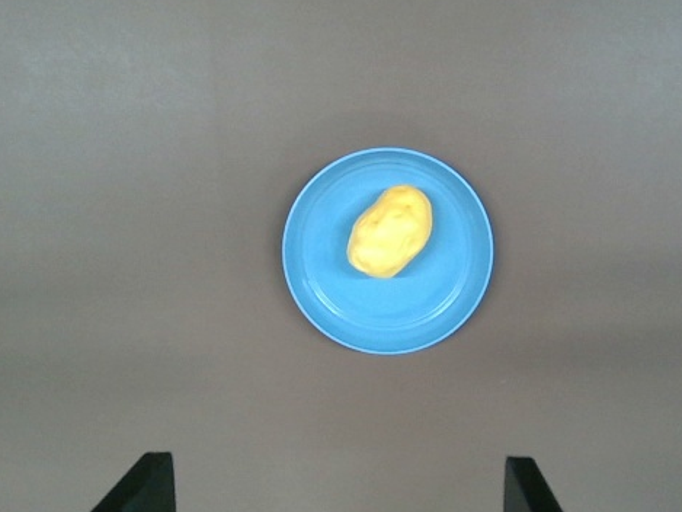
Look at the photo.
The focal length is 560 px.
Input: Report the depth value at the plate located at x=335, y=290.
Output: The plate located at x=335, y=290 sits about 562 millimeters away.
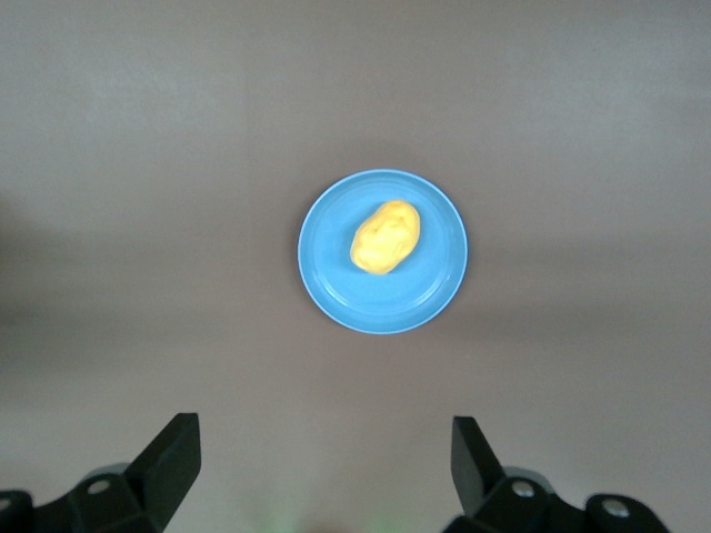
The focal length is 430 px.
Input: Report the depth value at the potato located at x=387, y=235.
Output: The potato located at x=387, y=235 sits about 475 millimeters away.
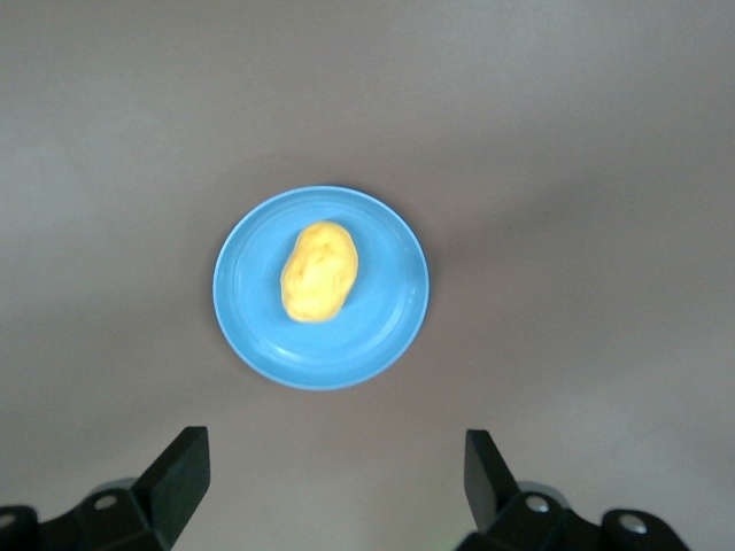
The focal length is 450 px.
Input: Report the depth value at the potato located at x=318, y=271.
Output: The potato located at x=318, y=271 sits about 382 millimeters away.
